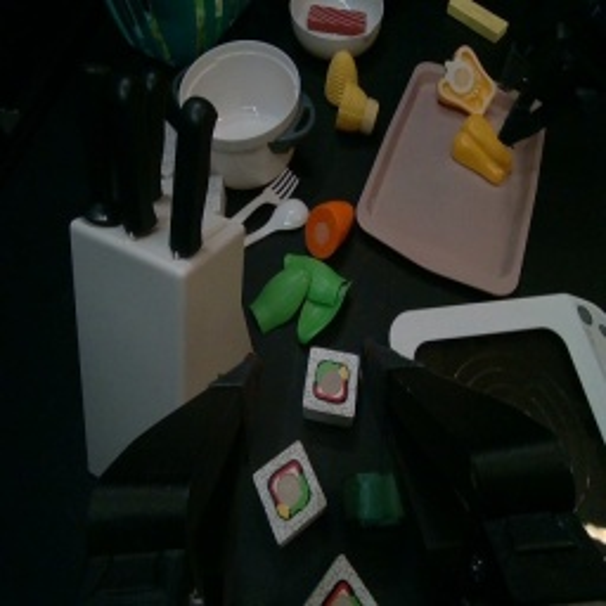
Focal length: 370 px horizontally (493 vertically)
Judging from the image, how far is point (519,484) from point (133,566)?
1) 7.4 cm
2) 5.2 cm
=> 1)
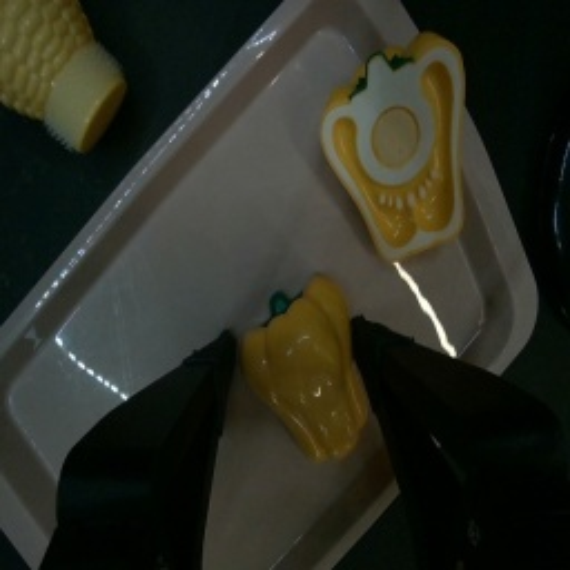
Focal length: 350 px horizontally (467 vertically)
Judging from the image, how far is point (210,332) from point (94,488)?
1) 12.1 cm
2) 6.1 cm
3) 8.5 cm
=> 3)
